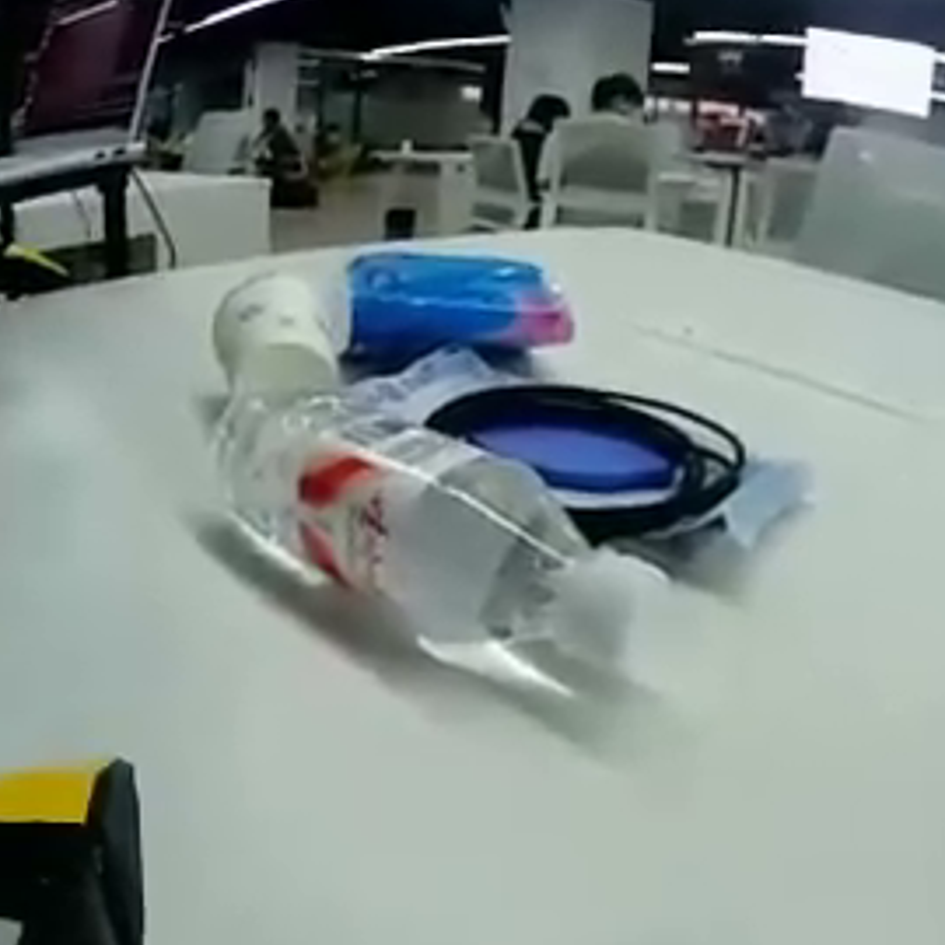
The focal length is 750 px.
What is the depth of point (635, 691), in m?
0.214
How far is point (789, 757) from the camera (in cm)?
18.9
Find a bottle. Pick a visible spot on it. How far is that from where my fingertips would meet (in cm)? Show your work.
Where the fingertips would meet: pixel (603, 748), depth ≈ 12.8 cm
Bottle: pixel (439, 526), depth ≈ 20.9 cm
Forward = object depth - fingertip depth = 20.9 - 12.8 = 8.1 cm
Right of the fingertips ≈ -4.0 cm
Down from the fingertips ≈ -3.2 cm
Distance = √(forward² + right² + down²) = √(8.1² + (-4.0)² + (-3.2)²) = 9.6 cm
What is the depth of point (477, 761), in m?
0.184
